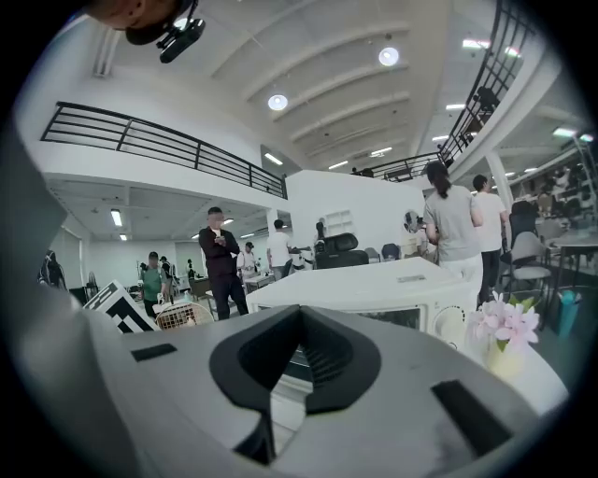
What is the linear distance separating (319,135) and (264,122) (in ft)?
8.96

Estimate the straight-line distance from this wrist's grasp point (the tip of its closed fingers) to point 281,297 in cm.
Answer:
19.2

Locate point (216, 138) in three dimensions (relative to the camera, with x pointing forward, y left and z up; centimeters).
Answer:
(304.8, 224.7, 258.8)

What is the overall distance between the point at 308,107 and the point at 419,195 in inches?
201.74

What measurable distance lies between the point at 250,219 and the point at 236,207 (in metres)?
1.55

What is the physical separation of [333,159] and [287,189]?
4686 millimetres

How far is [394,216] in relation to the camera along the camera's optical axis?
334.0 centimetres

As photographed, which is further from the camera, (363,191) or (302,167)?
(302,167)

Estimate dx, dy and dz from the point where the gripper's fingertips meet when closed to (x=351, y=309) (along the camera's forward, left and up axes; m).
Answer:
(0.098, -0.093, -0.071)

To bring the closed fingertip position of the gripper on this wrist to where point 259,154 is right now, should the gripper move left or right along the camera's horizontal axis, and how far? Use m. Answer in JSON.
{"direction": "left", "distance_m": 1.379}

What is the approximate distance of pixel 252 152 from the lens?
4182 mm

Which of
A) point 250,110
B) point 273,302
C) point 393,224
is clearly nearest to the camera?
point 273,302

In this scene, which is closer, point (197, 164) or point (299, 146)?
point (197, 164)

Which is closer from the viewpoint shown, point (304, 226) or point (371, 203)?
point (371, 203)

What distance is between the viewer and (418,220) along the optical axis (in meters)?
3.03

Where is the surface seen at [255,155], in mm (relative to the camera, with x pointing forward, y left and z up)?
(4284, 1472, 2658)

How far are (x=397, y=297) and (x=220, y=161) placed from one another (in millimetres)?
4172

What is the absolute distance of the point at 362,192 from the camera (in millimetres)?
3724

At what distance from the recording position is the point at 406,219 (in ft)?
10.49

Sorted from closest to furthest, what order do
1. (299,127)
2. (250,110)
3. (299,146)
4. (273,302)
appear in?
(273,302), (250,110), (299,127), (299,146)

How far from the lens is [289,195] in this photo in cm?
497.7

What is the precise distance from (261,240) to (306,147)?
5.94 m

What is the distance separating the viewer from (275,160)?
6696mm

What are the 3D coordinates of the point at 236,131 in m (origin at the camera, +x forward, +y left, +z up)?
(3.621, 1.957, 3.237)

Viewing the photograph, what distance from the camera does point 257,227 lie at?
710.0 cm

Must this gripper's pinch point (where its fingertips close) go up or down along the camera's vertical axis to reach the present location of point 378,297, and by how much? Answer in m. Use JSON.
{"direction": "down", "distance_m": 0.046}

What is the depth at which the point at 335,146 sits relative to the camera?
6.69 m
